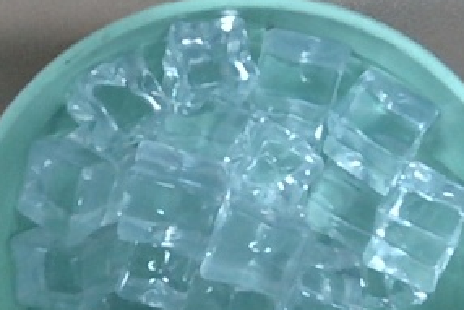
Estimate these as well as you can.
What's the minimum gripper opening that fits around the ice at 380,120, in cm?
I'd say 2.3 centimeters.
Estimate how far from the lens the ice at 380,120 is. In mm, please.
The ice at 380,120 sits about 160 millimeters away.
